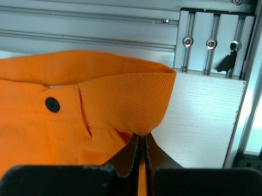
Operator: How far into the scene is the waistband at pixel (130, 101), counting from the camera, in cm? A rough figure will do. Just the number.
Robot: 15
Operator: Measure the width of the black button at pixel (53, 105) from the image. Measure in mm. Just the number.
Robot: 21
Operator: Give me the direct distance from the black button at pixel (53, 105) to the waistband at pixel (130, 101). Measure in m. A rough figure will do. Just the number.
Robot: 0.14
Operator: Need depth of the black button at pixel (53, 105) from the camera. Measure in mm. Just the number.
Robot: 237
